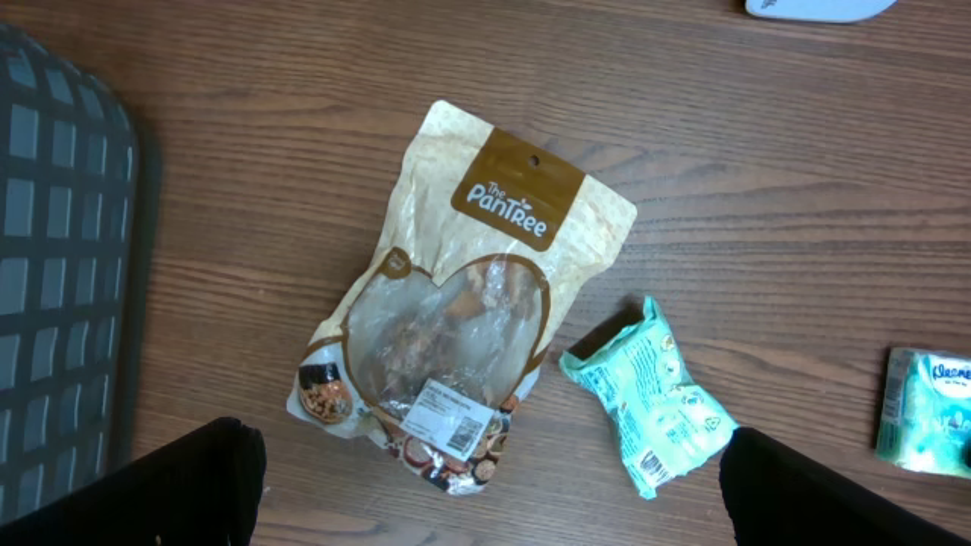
**Question:** Holding the teal packet at (675, 425) still, which way must the gripper be shifted, right or left as the camera sees it, to end up at the teal packet at (675, 425)?
**Answer:** right

**Question:** To put the teal packet at (675, 425) at the image centre by sliding the object itself, should it move left or right?
**Answer:** left

